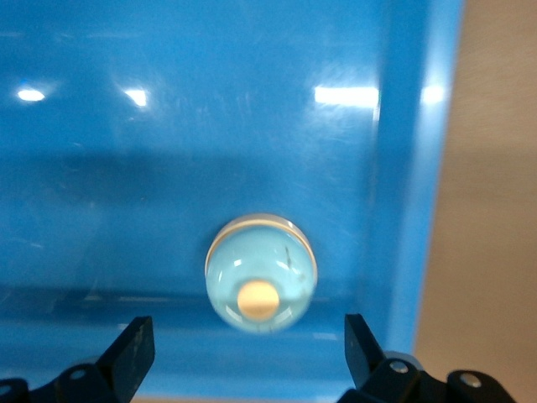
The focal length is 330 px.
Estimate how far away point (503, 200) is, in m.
0.19
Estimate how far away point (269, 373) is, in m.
0.19
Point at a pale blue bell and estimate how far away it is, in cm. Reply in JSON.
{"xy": [261, 272], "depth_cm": 16.1}
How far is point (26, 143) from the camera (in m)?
0.19
